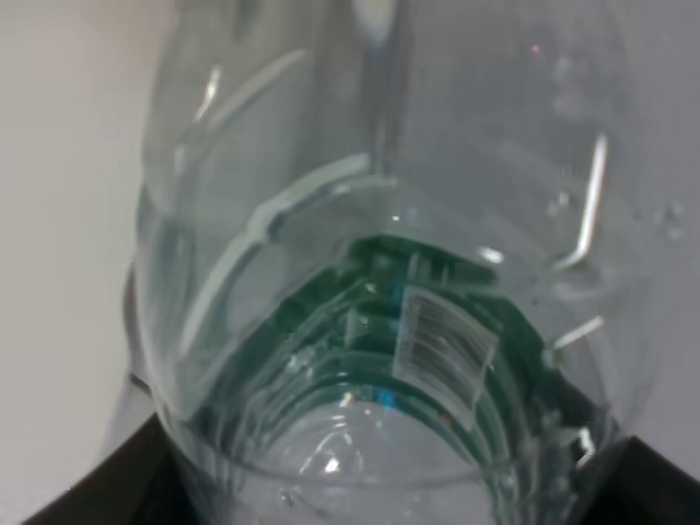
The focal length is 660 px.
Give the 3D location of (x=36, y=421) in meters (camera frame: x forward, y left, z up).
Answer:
(0.266, 0.124, -0.062)

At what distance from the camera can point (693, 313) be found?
276mm

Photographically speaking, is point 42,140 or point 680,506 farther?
point 42,140

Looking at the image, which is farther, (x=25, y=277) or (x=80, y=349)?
(x=80, y=349)

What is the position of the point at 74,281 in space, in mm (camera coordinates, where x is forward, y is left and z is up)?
(244, 100, -5)

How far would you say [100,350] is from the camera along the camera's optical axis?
0.920ft

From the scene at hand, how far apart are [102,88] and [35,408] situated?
0.131m

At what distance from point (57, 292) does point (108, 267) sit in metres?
0.023

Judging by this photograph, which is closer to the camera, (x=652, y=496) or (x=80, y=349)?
(x=652, y=496)

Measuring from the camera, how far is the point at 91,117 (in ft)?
0.698

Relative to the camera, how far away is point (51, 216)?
0.719 ft

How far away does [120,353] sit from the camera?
296 millimetres

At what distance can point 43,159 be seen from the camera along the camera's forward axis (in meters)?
0.205

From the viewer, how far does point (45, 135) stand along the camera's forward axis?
0.201 metres

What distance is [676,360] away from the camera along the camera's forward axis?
0.280 meters

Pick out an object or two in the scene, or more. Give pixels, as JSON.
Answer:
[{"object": "ribbed bottle", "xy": [371, 273]}]

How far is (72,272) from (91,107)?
0.209 feet
